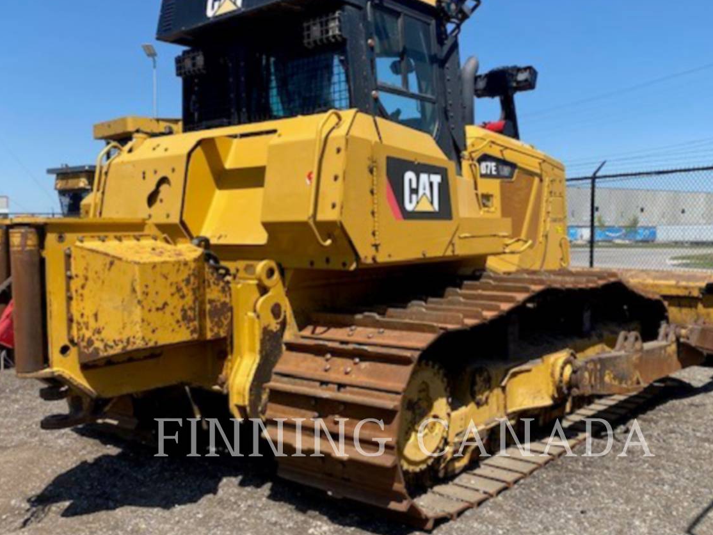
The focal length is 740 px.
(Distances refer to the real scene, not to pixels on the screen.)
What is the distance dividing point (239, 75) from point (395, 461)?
2988 mm

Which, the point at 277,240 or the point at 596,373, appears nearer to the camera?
the point at 277,240

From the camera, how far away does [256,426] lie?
174 inches

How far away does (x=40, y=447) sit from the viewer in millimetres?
5577

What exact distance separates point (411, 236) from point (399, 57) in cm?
141

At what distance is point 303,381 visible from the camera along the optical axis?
3.89 m

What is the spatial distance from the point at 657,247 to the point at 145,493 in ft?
48.5

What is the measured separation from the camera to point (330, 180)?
3.75 metres

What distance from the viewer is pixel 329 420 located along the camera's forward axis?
145 inches

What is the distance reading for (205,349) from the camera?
418 cm

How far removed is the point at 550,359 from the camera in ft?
16.4

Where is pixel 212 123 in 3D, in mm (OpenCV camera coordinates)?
(-1041, -1049, 5383)

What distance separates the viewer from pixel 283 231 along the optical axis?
394 centimetres

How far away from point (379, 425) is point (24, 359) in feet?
5.76

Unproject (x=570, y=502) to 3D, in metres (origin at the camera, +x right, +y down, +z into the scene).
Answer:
(1.25, 1.37, 4.27)

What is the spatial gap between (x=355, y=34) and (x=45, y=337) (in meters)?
2.49

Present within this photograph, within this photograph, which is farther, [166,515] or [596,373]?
[596,373]

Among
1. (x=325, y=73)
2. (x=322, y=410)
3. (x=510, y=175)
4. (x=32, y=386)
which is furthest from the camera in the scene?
(x=32, y=386)

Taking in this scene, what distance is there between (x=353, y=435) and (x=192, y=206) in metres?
1.84

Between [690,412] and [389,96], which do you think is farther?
[690,412]

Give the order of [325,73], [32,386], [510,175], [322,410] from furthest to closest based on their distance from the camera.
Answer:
[32,386], [510,175], [325,73], [322,410]

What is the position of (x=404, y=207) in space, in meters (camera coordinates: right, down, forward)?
(0.27, -0.34, 4.13)

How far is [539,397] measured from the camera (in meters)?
4.95
